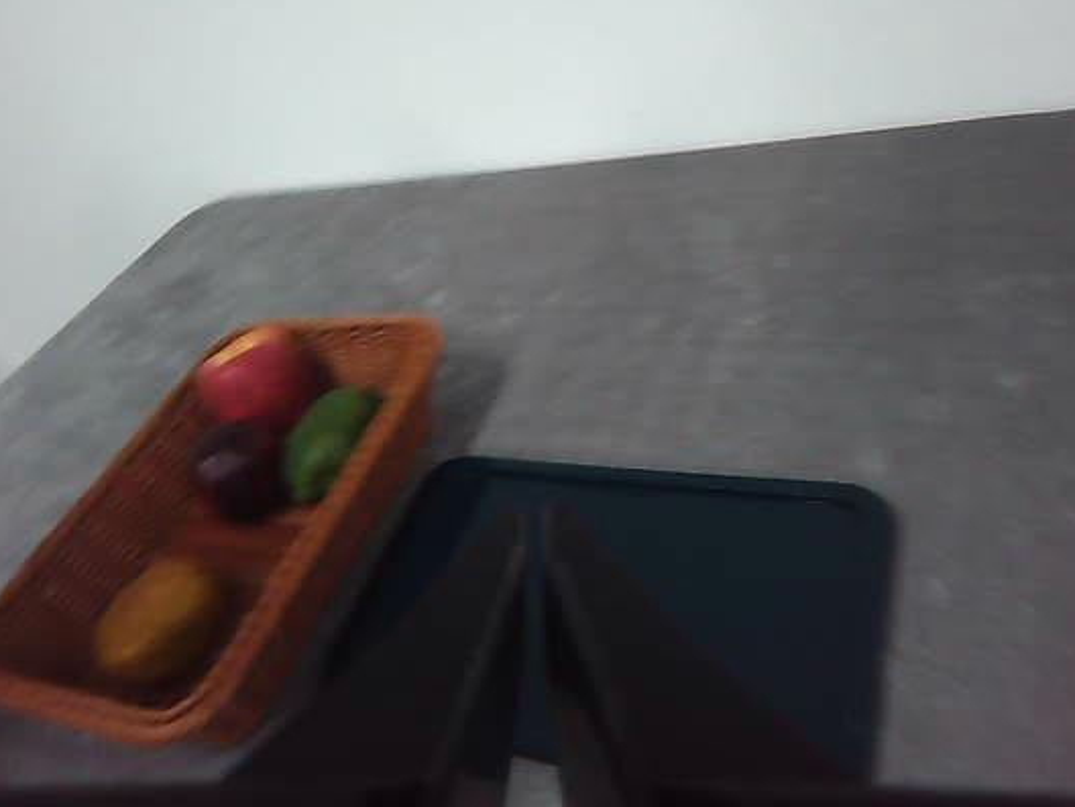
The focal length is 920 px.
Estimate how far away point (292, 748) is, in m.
0.071
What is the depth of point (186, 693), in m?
0.484
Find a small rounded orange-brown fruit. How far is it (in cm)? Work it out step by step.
Position in the image: (159, 620)
Edge pixels: (125, 587), (198, 661)
Span in pixels = √((198 − 125)² + (661 − 587)²) = 104 px
Actual span ≈ 5.7 cm
Depth = focal length × actual span ÷ span in pixels = 920 × 5.7 ÷ 104 = 50.4 cm
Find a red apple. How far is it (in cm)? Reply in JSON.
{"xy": [259, 375], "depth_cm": 59.3}
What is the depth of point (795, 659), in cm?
40.0
